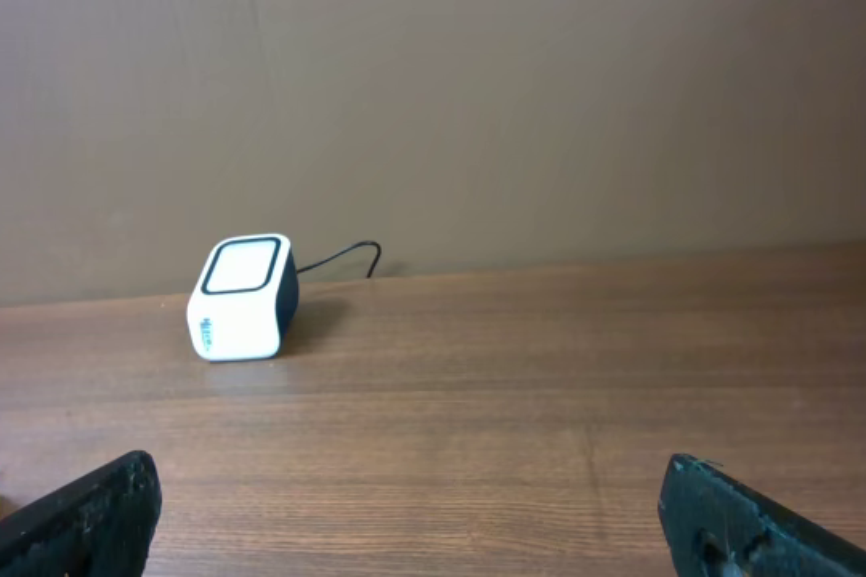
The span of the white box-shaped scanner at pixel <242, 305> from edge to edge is 10.1 cm.
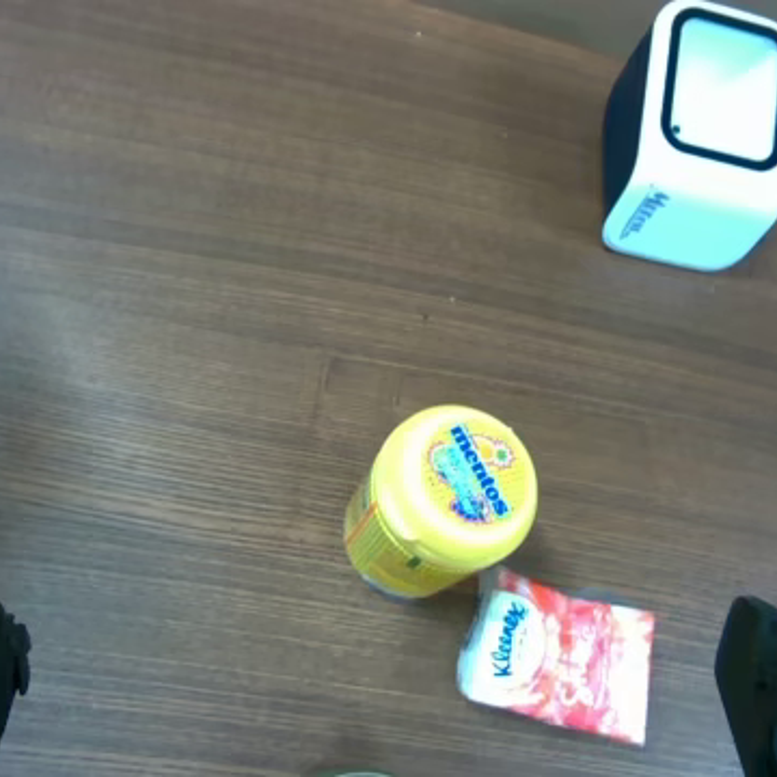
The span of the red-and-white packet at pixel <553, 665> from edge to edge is 5.0 cm.
